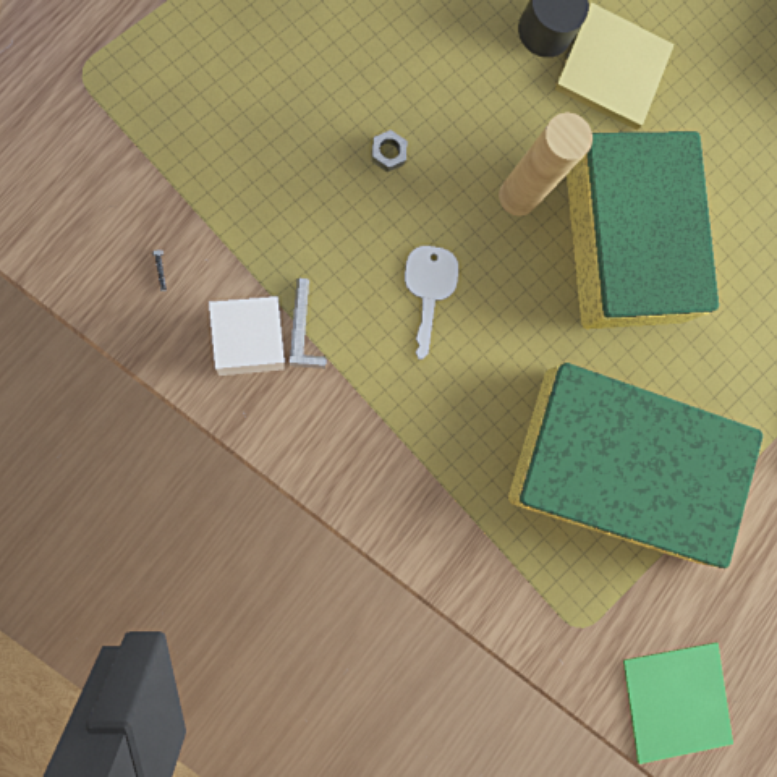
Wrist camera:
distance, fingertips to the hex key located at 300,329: 33.6 centimetres.
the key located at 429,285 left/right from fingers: Left: 2.8 centimetres.
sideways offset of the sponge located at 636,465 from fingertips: Right: 6.9 centimetres.
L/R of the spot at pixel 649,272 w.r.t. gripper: Right.
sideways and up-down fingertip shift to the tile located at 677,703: Right: 9.2 centimetres / down: 26.5 centimetres.
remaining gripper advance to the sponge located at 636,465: 27.9 centimetres.
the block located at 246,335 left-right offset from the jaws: Left: 10.7 centimetres.
